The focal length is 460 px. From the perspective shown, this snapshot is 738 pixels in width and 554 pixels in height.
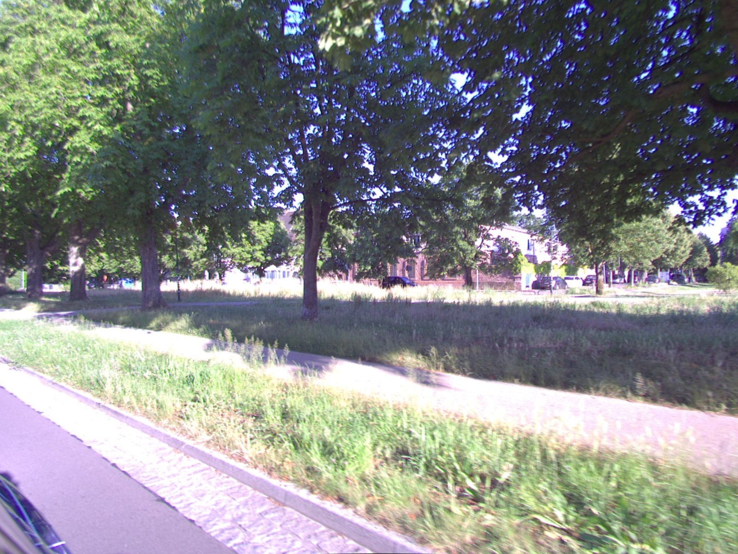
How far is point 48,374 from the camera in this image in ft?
25.3

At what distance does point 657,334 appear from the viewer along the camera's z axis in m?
8.51

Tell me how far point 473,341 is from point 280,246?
163 feet

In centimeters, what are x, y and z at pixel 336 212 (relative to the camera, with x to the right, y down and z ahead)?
(-98, -192, 1420)

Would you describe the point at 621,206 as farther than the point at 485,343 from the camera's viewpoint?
Yes

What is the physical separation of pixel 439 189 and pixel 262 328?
591cm

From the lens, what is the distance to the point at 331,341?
29.1 ft

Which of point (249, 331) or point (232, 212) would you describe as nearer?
point (249, 331)

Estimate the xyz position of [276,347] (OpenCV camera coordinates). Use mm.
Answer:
(-1897, 1407, 9514)

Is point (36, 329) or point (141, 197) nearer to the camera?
point (36, 329)

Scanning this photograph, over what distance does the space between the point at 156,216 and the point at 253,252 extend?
3846cm

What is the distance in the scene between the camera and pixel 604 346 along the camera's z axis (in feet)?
23.6

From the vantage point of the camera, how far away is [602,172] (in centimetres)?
812

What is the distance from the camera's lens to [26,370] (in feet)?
27.1

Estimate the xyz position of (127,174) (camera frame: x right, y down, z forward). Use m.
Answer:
(-8.42, -3.48, 16.35)

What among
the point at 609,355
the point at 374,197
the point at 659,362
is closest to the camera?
the point at 659,362

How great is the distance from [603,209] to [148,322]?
507 inches

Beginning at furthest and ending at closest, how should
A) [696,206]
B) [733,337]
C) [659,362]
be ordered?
[696,206], [733,337], [659,362]

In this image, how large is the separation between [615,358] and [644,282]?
65408 millimetres

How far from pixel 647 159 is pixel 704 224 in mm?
2564

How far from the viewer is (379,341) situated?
8205 millimetres

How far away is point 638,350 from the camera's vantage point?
6793 millimetres

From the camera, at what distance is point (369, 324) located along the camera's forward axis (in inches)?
442
